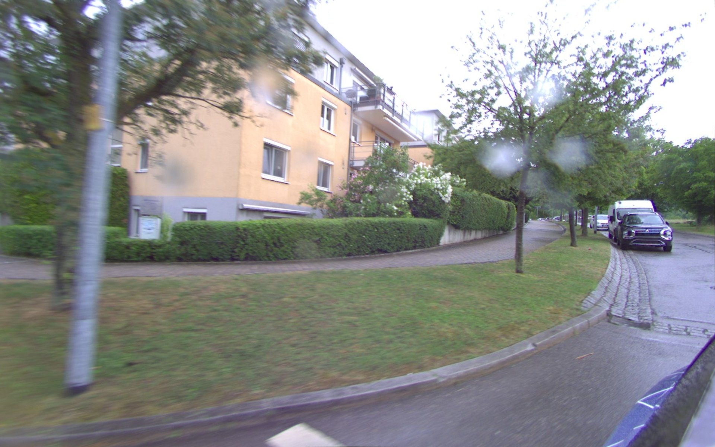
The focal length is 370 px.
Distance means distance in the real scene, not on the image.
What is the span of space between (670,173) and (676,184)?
1726mm

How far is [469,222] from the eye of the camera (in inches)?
645

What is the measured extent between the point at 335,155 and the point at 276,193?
190 inches

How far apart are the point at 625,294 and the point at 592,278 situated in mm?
629

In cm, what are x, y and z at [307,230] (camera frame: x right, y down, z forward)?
(-130, 31, 1054)

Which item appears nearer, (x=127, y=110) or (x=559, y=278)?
(x=127, y=110)

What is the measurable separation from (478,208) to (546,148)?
354 inches

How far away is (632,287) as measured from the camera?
8.14m

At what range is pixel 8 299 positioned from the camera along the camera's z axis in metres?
4.84

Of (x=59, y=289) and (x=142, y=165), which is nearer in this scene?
(x=59, y=289)

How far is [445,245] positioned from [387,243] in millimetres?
3601

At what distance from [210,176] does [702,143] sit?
39.5 m

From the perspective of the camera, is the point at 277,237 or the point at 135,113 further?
the point at 277,237

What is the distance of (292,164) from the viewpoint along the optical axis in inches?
610

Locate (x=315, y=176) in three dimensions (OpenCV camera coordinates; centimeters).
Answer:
(-172, -190, 1702)

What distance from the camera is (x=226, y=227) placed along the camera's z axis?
9.92 metres

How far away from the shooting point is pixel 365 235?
37.3ft

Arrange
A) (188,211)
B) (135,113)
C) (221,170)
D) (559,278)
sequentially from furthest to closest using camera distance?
(188,211), (221,170), (559,278), (135,113)

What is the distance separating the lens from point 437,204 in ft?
45.9

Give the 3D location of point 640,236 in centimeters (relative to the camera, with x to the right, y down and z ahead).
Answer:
(1270, 74, 1631)

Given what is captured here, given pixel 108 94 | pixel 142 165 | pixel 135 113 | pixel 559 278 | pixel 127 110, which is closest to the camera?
pixel 108 94

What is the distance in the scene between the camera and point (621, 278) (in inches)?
341

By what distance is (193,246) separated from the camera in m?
10.2
